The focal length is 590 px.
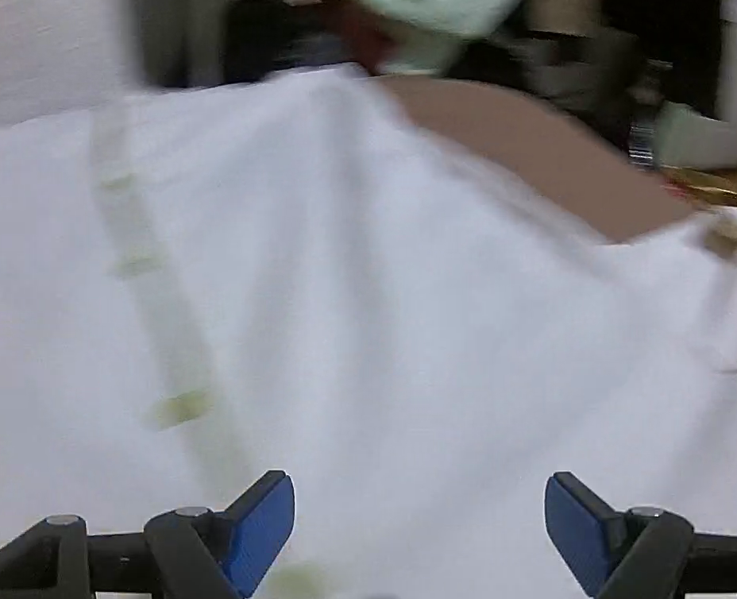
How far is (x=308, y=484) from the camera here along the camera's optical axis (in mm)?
247

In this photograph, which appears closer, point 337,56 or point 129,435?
point 129,435

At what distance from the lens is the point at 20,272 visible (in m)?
0.342

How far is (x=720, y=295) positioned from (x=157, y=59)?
85.1 cm

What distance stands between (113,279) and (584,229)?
0.336 metres

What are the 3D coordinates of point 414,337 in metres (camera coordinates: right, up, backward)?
(0.025, -0.021, -0.328)

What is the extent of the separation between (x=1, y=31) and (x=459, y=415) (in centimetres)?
69.2

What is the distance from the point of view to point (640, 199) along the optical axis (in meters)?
0.502

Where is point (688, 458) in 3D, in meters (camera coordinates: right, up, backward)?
(0.169, -0.081, -0.276)

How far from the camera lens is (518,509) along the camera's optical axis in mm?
246

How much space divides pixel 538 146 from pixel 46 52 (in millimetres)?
589

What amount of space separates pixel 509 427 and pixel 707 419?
12.6 cm

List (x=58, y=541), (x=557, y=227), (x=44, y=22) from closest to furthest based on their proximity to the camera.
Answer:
(x=58, y=541), (x=557, y=227), (x=44, y=22)

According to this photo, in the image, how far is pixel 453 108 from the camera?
61.1cm

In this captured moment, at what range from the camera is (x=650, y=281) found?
1.292 ft

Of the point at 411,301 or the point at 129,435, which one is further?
the point at 411,301

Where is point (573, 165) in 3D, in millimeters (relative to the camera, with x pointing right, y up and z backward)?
(190, 131, -536)

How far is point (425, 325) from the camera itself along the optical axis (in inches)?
13.24

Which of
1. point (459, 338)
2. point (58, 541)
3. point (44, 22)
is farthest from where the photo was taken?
point (44, 22)

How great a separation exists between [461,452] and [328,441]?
62 millimetres

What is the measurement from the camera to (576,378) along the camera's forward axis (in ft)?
1.028

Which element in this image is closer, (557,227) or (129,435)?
(129,435)

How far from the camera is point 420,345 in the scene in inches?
12.71
